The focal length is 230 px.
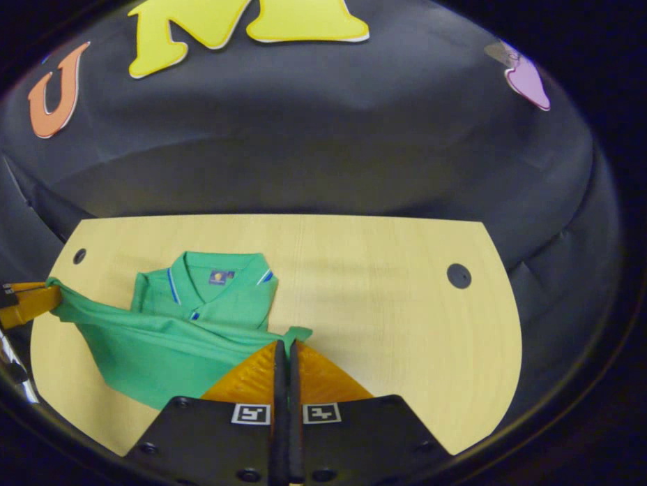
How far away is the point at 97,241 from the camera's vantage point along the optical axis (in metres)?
0.334

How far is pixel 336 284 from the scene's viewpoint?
13.07 inches

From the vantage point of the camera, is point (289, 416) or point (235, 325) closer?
point (289, 416)

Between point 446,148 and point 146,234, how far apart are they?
600mm

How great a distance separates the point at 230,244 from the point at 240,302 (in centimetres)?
12.8

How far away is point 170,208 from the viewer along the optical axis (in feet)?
1.280

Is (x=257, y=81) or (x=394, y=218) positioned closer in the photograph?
(x=257, y=81)

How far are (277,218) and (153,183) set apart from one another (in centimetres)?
26.5

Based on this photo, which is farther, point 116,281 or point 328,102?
point 116,281

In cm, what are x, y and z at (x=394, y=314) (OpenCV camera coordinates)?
(10.8, 11.5, 30.3)

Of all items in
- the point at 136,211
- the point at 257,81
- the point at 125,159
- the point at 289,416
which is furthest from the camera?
the point at 136,211

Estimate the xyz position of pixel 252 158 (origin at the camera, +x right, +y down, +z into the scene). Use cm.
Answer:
(-10.7, -15.1, 31.8)

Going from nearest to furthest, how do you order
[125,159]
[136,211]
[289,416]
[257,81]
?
[289,416]
[257,81]
[125,159]
[136,211]

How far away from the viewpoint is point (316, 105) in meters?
0.249

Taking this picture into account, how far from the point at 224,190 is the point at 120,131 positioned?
0.248 meters

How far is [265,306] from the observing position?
0.292 metres

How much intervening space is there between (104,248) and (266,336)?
445mm

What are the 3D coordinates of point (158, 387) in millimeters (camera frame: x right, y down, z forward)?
(-198, 213, 170)

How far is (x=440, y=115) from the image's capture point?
24.9 centimetres

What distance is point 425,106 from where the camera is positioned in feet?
0.787

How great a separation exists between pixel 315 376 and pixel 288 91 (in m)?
0.329

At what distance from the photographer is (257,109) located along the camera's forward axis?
24.8cm

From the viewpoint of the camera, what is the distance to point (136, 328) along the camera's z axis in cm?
21.2
